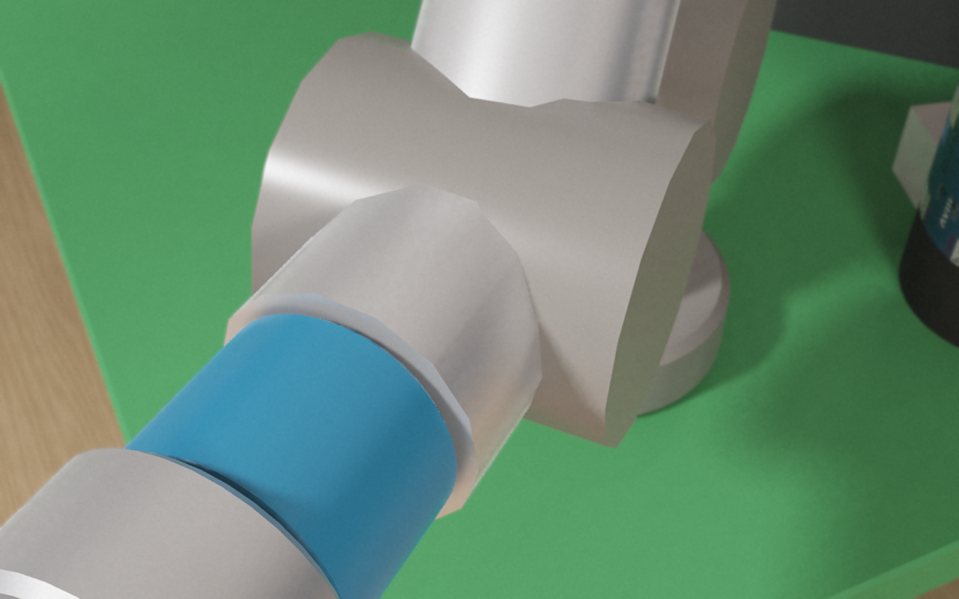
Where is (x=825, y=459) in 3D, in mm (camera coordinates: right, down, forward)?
(135, 62, 510)

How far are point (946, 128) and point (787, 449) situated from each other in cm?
14.2

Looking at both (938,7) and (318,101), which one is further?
(938,7)

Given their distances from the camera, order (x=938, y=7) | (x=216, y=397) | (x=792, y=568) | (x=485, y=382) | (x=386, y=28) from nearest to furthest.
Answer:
1. (x=216, y=397)
2. (x=485, y=382)
3. (x=792, y=568)
4. (x=938, y=7)
5. (x=386, y=28)

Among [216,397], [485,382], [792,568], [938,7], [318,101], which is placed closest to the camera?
[216,397]

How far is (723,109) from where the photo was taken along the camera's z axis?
0.421 m

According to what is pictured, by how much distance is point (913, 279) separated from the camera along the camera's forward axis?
1.832 feet

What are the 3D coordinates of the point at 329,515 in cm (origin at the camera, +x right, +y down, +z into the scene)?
(-2.7, 3.8, 23.2)

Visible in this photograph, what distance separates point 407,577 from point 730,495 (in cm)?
12.6

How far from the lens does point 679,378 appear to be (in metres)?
0.515

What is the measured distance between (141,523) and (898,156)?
1.619 ft

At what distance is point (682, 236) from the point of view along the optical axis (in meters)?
0.319

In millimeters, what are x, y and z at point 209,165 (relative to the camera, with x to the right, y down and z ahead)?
(-130, -64, 631)

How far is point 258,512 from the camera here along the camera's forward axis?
21.8 centimetres

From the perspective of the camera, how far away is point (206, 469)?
22.8cm

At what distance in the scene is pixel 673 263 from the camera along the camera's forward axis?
31.8 cm

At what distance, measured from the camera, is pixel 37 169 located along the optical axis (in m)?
0.629

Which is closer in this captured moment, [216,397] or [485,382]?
[216,397]

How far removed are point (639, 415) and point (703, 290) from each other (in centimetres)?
5.6

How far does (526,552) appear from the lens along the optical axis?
48.0 cm

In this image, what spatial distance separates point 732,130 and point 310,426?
26.1cm

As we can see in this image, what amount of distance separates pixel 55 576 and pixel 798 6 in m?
0.579
